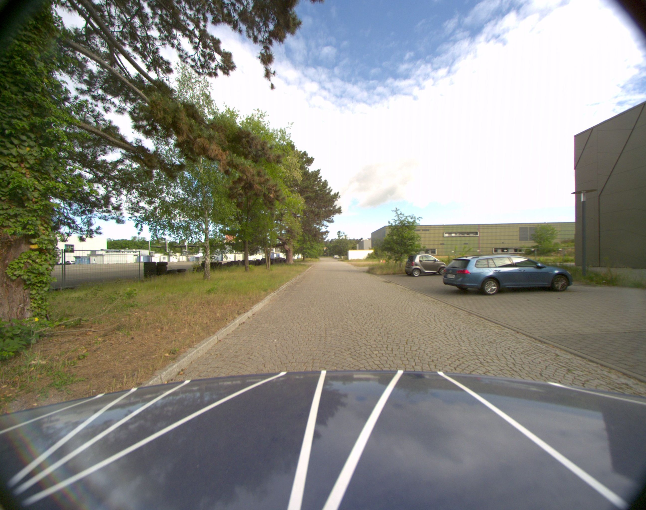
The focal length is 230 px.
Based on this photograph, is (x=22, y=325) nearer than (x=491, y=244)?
Yes

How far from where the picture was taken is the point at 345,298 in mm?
8777

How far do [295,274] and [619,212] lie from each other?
2198cm

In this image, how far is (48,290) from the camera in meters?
3.41

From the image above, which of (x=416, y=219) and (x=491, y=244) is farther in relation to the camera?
(x=491, y=244)

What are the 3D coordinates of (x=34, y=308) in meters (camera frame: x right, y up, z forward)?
(-4.08, -0.71, 3.19)

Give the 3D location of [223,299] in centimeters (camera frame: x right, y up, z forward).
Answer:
(-322, -134, 727)

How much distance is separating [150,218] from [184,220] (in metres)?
3.34

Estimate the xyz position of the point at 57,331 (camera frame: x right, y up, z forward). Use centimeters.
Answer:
(-427, -118, 363)

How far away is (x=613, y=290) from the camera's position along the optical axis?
8.70 m

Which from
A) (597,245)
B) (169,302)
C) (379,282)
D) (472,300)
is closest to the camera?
(169,302)

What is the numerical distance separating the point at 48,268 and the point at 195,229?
11631 mm

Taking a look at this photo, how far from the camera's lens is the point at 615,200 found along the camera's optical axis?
14.8 meters

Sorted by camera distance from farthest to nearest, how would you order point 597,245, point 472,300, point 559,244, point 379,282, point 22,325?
1. point 559,244
2. point 597,245
3. point 379,282
4. point 472,300
5. point 22,325

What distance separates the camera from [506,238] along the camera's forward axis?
70.3m

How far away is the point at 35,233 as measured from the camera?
127 inches

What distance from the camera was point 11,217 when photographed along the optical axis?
298 centimetres

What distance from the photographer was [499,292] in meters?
8.31

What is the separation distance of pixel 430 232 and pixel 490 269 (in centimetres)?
6832

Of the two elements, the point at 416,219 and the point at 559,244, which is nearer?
the point at 416,219

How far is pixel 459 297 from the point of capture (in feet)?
29.1

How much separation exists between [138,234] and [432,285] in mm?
14984

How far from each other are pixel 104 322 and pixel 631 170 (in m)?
26.1
